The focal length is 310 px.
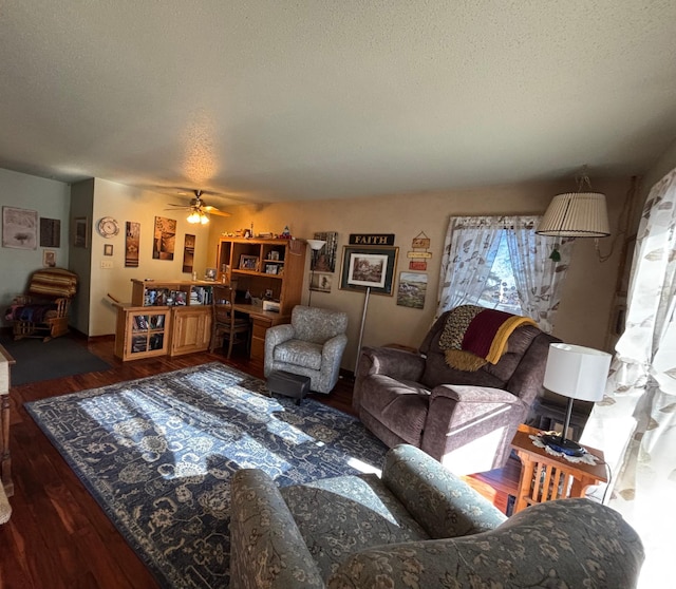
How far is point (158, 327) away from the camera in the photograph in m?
4.12

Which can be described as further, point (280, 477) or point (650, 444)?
point (280, 477)

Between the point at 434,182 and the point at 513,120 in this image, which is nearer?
the point at 513,120

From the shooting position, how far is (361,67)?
1.38 meters

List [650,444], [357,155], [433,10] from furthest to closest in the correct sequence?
[357,155]
[650,444]
[433,10]

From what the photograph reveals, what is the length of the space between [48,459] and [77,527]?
724 mm

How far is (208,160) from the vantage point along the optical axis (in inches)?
117

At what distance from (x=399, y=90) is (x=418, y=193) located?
210cm

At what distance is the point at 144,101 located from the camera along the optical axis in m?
1.88

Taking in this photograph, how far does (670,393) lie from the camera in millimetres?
1429

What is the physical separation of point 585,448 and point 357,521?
1.40 m

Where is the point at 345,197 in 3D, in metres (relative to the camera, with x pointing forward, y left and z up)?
(4.08, -0.10, 1.26)

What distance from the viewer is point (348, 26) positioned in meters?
1.15

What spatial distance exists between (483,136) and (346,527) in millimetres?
2232

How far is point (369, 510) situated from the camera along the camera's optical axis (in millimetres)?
1269

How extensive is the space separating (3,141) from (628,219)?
5572 millimetres

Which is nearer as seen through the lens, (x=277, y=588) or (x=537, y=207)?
(x=277, y=588)

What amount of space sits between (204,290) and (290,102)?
347 cm

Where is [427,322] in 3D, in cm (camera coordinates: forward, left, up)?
(350, -100, -31)

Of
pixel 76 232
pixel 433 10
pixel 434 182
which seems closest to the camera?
pixel 433 10

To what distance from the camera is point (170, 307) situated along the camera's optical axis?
4.19 meters

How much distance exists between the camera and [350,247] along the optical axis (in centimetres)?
407

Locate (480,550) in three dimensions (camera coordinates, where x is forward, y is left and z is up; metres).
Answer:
(0.58, -0.26, -0.48)
